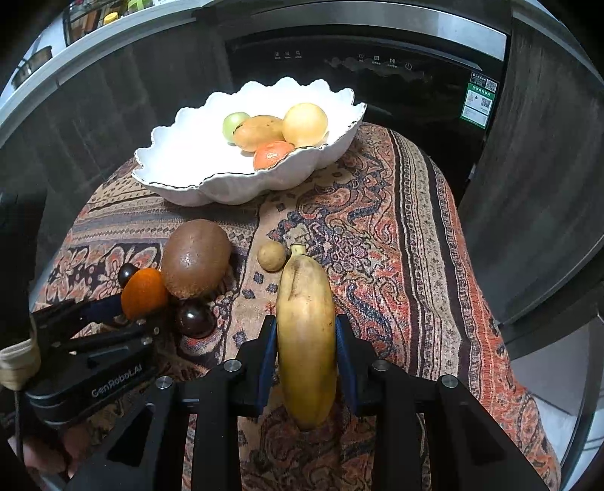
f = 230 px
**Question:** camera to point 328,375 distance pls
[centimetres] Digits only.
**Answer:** 10.1

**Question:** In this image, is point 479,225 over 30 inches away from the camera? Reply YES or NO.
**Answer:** NO

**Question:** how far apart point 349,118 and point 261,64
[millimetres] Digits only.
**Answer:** 353

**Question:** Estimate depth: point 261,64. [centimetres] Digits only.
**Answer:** 38.1

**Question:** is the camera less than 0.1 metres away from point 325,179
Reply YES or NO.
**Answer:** NO

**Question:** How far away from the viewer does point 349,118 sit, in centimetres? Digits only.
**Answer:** 22.8

